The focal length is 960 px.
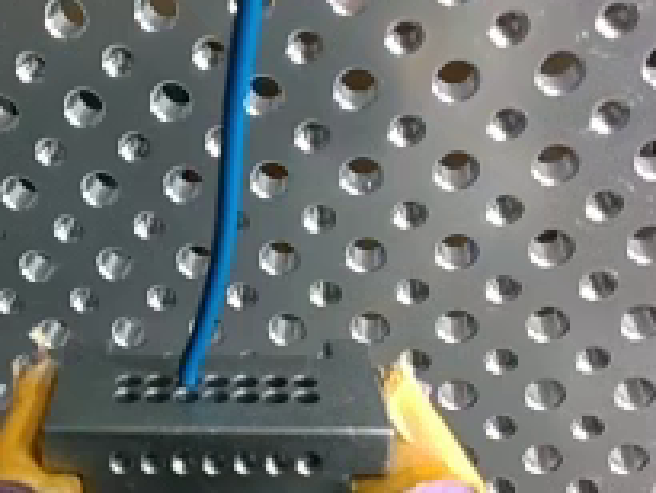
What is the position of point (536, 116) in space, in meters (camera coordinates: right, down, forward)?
(0.042, -0.027, 0.207)

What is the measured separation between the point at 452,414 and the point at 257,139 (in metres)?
0.09

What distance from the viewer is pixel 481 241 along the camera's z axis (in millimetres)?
222

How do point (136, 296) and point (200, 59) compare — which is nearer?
point (200, 59)

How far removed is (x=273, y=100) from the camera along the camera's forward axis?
21.4 cm

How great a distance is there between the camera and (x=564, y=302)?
22.8 centimetres

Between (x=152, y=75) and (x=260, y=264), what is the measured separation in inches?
2.03

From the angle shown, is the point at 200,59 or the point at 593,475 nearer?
the point at 200,59

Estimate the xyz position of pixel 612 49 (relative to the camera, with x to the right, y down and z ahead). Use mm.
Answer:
(55, -39, 200)

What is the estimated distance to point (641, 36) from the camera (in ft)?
0.65

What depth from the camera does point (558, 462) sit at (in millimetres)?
253

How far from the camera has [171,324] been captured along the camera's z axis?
23.8 centimetres

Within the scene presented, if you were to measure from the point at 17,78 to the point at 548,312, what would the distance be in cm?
13.3

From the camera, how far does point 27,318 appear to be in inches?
9.38

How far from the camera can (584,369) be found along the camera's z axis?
237mm

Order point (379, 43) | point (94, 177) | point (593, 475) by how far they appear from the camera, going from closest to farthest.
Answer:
point (379, 43)
point (94, 177)
point (593, 475)

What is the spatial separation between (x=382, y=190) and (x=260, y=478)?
120mm
